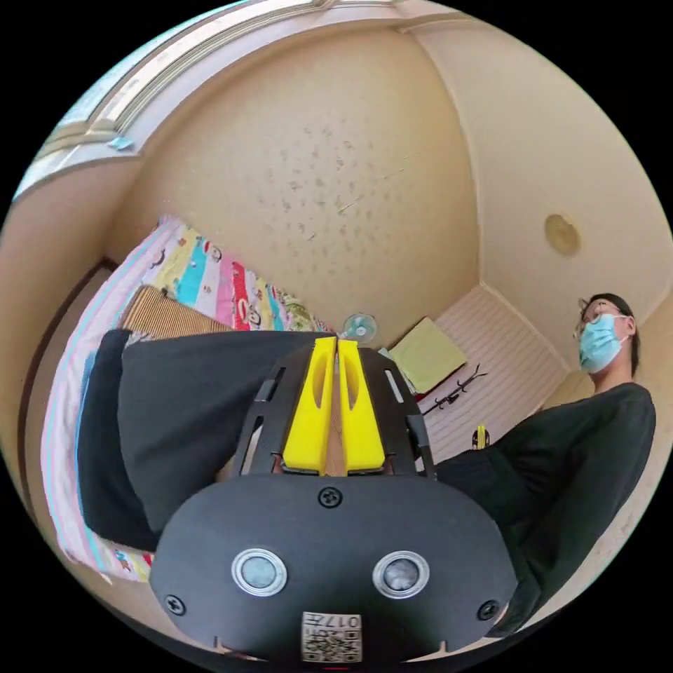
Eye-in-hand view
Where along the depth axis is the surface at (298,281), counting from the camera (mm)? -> 1688 mm
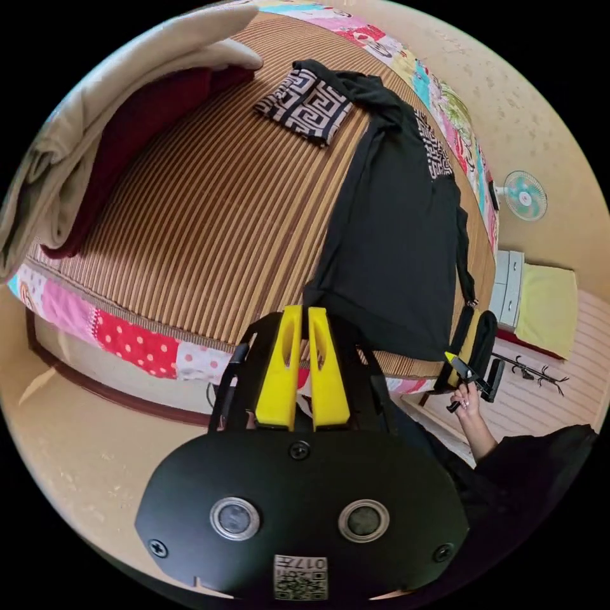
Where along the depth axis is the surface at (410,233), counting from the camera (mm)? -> 267 mm
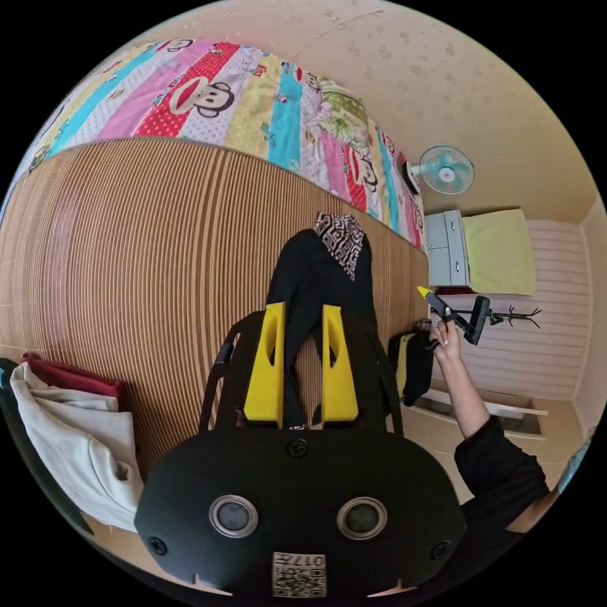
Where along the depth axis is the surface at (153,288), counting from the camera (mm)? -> 213 mm
